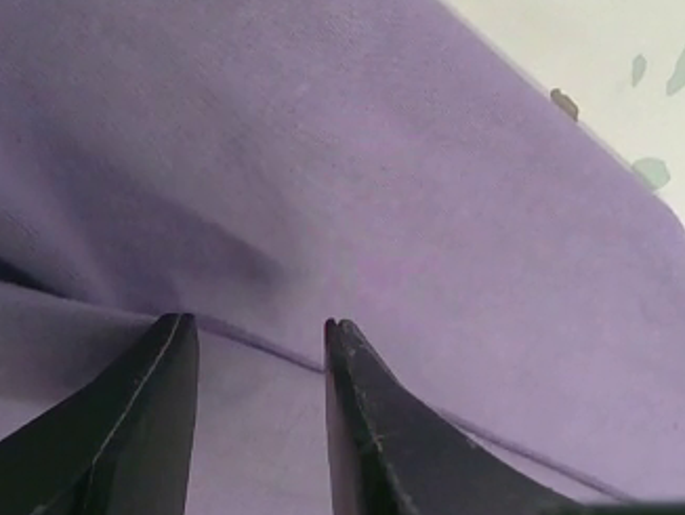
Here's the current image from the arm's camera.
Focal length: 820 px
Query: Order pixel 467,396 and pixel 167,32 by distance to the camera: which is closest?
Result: Pixel 167,32
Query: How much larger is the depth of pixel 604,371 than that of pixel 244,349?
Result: ~53 millimeters
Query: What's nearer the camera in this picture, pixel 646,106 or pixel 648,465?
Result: Pixel 646,106
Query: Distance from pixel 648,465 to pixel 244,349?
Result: ~147 millimeters
